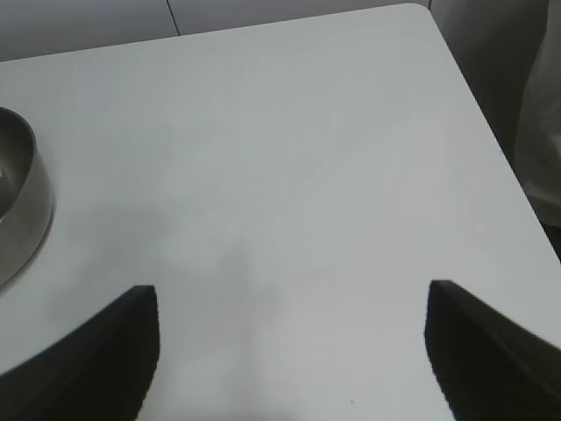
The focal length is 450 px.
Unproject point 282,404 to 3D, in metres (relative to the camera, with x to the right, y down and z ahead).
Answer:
(0.000, 0.130, 0.288)

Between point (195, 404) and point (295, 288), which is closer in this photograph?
point (195, 404)

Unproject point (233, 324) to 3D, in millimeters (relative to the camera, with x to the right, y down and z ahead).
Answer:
(-36, 89, 327)

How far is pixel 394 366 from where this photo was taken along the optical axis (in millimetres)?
298

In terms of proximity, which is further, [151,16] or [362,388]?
[151,16]

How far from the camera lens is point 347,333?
315 millimetres

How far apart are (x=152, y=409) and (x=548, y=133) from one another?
0.470 metres

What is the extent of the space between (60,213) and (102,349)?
1.188 feet

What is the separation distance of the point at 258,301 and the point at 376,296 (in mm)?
88

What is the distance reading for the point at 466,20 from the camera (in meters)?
0.621

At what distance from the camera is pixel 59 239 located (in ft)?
1.282

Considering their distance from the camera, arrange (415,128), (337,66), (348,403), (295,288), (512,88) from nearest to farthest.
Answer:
1. (348,403)
2. (295,288)
3. (415,128)
4. (337,66)
5. (512,88)

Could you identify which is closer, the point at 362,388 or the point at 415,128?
the point at 362,388

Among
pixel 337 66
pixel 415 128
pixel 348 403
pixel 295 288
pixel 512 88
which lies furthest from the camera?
pixel 512 88

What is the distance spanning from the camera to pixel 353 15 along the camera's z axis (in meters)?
0.588

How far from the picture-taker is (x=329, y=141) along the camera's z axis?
1.449 feet

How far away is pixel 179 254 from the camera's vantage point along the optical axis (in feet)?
1.215

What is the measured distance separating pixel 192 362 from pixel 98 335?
0.237m

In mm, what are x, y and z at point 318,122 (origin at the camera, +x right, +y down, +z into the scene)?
(36, -80, 461)

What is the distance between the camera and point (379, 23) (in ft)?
1.871

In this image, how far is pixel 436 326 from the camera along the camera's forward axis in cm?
11.4

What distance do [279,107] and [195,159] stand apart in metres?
0.109

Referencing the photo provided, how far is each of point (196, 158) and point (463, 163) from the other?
0.820 ft
